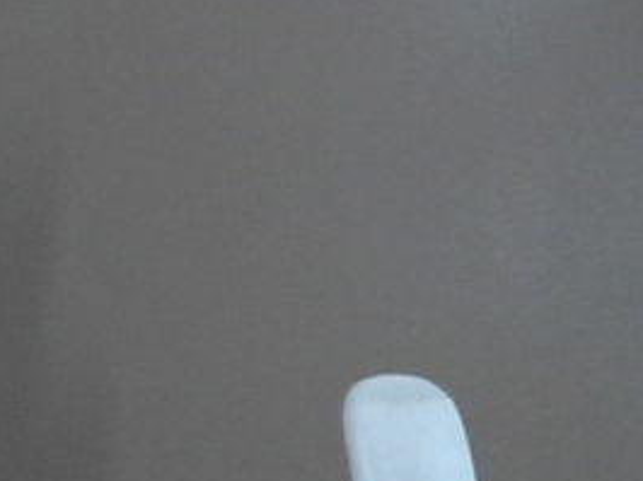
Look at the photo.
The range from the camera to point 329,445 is 26.9 centimetres.
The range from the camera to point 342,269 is 28.4 centimetres.
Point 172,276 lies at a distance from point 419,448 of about 14.7 centimetres.
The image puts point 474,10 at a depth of 31.9 centimetres.
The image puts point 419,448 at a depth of 13.5 centimetres.
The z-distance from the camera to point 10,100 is 27.7 centimetres.
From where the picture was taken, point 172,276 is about 27.2 centimetres away.
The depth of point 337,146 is 29.5 centimetres.
